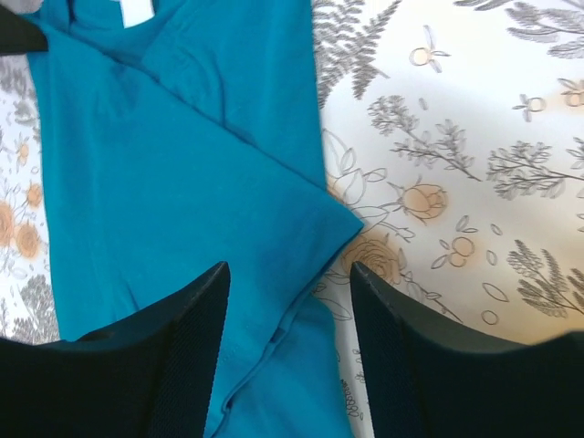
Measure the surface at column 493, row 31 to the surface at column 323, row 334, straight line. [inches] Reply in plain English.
Going straight from the surface at column 493, row 31 to the surface at column 323, row 334 covers 6.1 inches.

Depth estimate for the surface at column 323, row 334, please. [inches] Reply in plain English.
From the lens, the surface at column 323, row 334 is about 6.9 inches away.

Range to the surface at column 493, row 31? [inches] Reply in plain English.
Along the camera's viewing axis, the surface at column 493, row 31 is 5.9 inches out.

